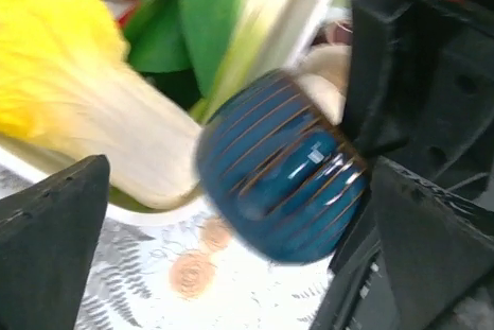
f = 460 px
For a two-finger grasp, how wide is the dark blue ribbed mug located at (x=279, y=162) in inches? Leave out the unit. -> 2.9
How far from the camera would you say the dark blue ribbed mug located at (x=279, y=162) is in inches? Leave out the unit. -> 6.9
